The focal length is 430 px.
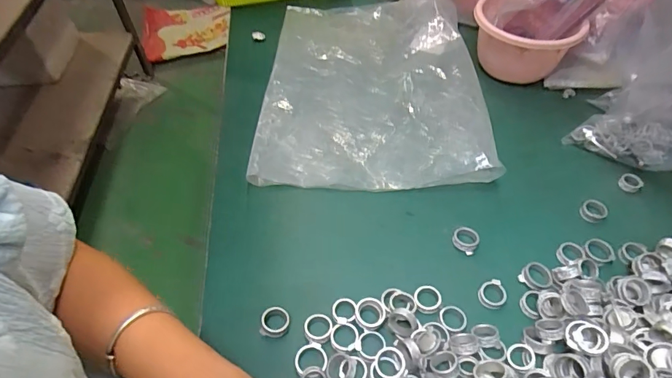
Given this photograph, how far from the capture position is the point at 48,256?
32.3 cm

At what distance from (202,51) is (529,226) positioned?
1749 mm

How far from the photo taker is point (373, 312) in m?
0.409

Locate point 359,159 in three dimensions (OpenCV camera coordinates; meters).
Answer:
(0.029, -0.036, 0.536)

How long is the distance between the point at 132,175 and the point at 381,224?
4.945ft

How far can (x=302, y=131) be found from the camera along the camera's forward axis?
0.559 metres

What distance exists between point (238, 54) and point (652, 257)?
0.624 metres

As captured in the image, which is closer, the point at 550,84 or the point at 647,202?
the point at 647,202

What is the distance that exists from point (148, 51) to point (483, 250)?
1.960m

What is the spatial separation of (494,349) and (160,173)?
1.594 meters

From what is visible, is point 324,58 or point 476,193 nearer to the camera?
point 476,193

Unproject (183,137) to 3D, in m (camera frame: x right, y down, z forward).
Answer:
(-0.638, -0.214, 1.796)

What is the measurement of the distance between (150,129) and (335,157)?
4.952 ft

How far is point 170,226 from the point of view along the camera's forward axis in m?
1.591

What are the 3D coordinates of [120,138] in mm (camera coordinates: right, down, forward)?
(-896, -210, 1783)

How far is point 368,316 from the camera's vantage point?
40.8 cm

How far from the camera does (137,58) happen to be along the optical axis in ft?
5.946

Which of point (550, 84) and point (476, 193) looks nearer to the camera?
point (476, 193)

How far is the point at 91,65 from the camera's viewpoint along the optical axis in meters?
1.599

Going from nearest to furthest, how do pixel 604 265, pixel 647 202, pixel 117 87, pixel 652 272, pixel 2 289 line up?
1. pixel 2 289
2. pixel 652 272
3. pixel 604 265
4. pixel 647 202
5. pixel 117 87

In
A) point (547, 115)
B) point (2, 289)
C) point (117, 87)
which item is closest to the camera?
point (2, 289)

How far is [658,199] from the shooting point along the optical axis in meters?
0.496

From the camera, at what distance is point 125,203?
5.427ft
